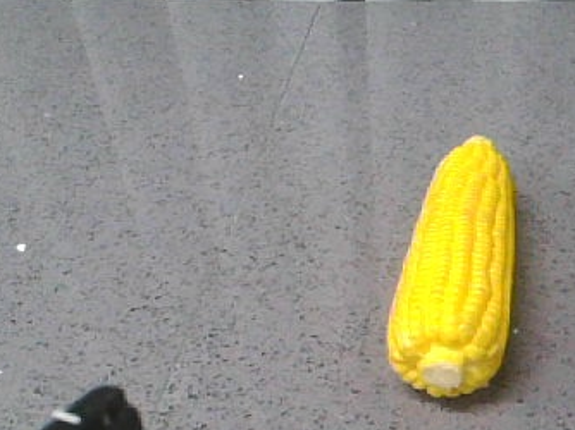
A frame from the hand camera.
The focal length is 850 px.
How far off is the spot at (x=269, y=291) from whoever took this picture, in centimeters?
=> That's 42.5 cm.
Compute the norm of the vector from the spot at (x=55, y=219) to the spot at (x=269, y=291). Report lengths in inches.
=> Just about 5.6 in.
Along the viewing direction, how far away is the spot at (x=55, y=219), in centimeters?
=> 49.2 cm from the camera.
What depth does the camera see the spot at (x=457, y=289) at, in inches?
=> 13.6 in, roughly.
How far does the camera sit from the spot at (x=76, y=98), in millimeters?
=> Depth: 612 mm.
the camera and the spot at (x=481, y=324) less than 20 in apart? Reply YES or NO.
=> YES.
